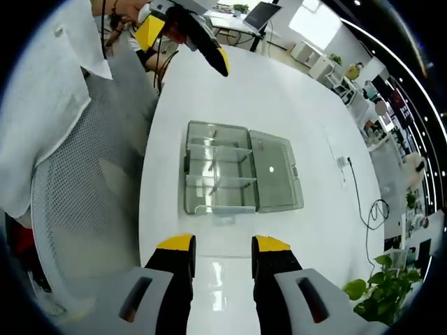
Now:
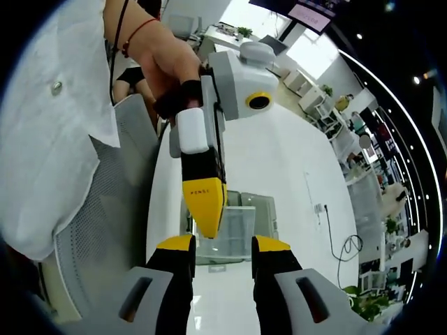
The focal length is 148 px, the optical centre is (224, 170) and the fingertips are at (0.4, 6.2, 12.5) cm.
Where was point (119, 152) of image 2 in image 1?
[112, 95]
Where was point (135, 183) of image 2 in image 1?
[134, 144]
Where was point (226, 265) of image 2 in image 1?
[235, 216]
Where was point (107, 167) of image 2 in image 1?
[99, 108]
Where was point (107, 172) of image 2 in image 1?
[101, 116]
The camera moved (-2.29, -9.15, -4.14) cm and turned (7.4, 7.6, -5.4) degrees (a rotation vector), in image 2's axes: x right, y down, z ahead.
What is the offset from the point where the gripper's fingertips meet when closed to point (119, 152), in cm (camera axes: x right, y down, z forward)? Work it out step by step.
In image 1: (112, 95)
Lens distortion: too large to triangulate
Depth by eye ≈ 21.4 cm
Right of the camera ≈ -18.8 cm
Down from the camera ≈ -3.2 cm
Offset = (right, down, depth) − fingertips = (-18.8, -3.2, 21.4) − (0.4, 6.2, 12.5) = (-19.2, -9.4, 8.9) cm
If I closed now, would that point be between the fingertips? no
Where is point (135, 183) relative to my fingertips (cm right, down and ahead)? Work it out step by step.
In image 1: (134, 144)
Lens distortion: too large to triangulate
Depth by eye ≈ 27.3 cm
Right of the camera ≈ -19.0 cm
Down from the camera ≈ 2.9 cm
Offset = (right, down, depth) − fingertips = (-19.0, 2.9, 27.3) − (0.4, 6.2, 12.5) = (-19.4, -3.3, 14.8) cm
If I closed now, would that point be between the fingertips? no
